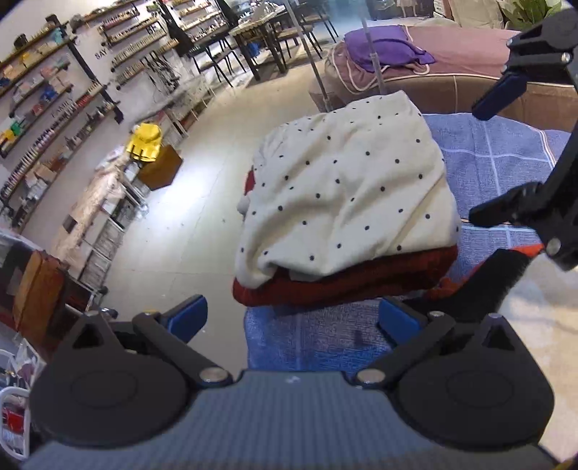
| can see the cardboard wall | N |
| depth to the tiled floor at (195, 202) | 1808 millimeters |
